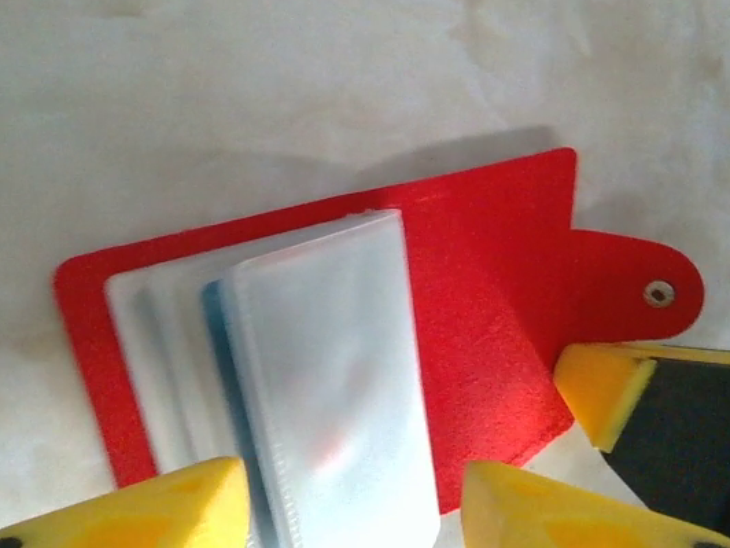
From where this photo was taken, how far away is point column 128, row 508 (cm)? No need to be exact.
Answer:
about 7 centimeters
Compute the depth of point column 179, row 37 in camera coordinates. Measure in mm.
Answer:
about 124 millimeters
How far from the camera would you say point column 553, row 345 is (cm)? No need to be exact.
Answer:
about 20 centimeters
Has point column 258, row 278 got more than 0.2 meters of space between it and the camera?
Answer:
no
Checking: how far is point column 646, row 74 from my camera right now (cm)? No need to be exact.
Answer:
about 21 centimeters
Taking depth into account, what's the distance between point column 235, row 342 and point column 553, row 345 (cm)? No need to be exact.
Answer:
about 12 centimeters
